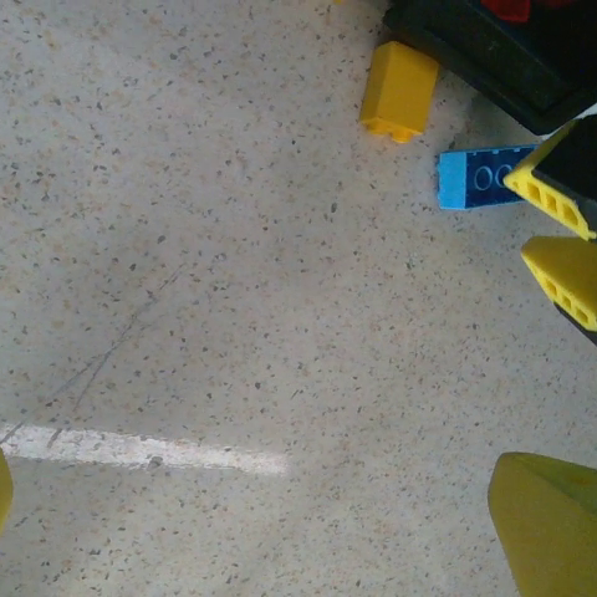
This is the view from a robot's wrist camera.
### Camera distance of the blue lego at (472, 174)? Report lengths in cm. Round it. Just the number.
26

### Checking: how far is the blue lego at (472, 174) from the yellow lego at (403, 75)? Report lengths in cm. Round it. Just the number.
7

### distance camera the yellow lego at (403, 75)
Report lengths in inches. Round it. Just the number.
10

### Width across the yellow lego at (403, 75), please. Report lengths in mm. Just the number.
34

